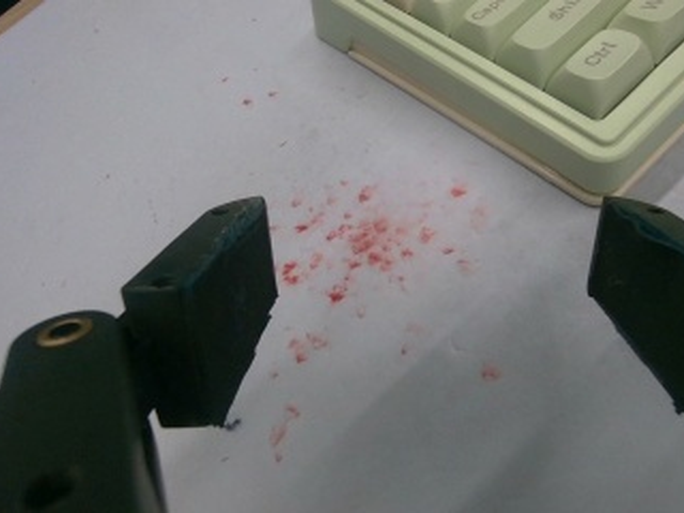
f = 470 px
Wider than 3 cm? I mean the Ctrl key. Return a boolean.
False
